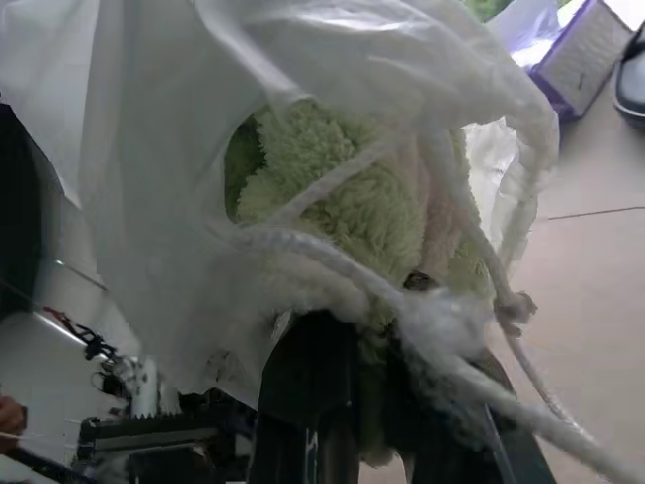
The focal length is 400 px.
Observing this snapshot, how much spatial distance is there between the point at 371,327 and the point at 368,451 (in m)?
0.021

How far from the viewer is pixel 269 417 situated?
6.0 centimetres

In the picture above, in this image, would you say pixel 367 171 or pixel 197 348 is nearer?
pixel 367 171

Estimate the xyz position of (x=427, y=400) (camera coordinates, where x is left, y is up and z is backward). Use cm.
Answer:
(-1.7, -2.5, -6.2)

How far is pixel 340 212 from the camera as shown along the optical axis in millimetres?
73

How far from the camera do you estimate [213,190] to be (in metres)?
0.086

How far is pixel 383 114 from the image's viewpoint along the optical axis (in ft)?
0.247

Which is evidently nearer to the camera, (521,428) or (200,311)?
(521,428)

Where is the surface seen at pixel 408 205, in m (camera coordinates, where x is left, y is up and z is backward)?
(-0.017, 0.007, -0.076)

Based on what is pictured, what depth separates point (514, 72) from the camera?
91 mm

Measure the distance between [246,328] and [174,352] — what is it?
0.034 meters

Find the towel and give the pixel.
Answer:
(353, 212)

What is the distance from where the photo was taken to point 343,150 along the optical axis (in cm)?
7.4

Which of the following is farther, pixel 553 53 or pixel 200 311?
pixel 553 53

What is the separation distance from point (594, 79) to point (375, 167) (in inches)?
15.41

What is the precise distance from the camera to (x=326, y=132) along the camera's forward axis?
75 mm

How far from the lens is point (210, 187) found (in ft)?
0.282
